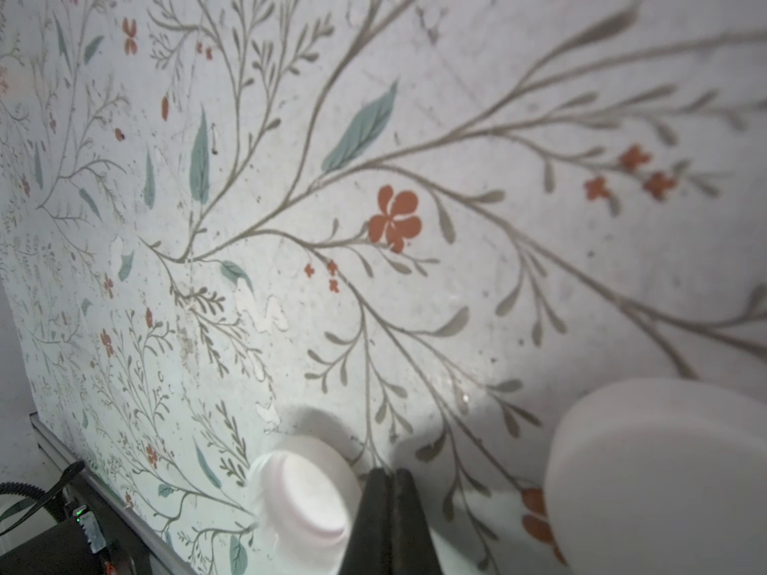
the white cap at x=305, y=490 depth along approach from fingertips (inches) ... 0.7
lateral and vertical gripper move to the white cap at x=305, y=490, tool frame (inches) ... left by 1.2, then down by 1.0
